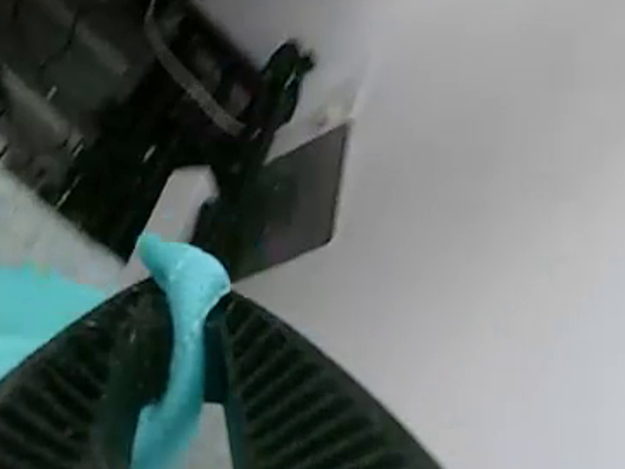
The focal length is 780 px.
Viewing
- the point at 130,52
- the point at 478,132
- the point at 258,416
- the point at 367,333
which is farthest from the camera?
the point at 130,52

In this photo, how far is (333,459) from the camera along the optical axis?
0.315 feet

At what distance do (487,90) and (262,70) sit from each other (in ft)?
2.269

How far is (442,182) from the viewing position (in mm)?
1075

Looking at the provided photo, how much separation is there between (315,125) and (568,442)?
0.869 metres

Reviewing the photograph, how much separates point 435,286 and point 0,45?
92.8 centimetres

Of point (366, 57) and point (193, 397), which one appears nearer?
point (193, 397)

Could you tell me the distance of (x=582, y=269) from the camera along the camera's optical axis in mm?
822

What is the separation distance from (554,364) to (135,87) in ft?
3.578

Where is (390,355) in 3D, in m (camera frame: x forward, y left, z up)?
(0.919, -0.087, -0.138)

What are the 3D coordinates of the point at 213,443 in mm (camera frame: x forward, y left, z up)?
(381, 48, -102)

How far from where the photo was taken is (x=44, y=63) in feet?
4.733

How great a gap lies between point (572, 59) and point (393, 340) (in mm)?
435

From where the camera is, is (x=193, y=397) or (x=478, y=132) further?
(x=478, y=132)

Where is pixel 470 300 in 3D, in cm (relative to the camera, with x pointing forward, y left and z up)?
(89.7, -17.1, -7.2)

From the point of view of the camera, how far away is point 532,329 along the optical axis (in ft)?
2.658

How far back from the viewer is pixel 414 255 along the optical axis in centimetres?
101.3

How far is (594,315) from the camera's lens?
77.3 cm

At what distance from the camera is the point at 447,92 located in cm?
121.1

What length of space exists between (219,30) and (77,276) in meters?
1.634

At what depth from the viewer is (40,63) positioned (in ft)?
4.719

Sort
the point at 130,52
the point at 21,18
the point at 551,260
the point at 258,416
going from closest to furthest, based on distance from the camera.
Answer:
1. the point at 258,416
2. the point at 551,260
3. the point at 21,18
4. the point at 130,52

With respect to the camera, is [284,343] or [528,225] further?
[528,225]
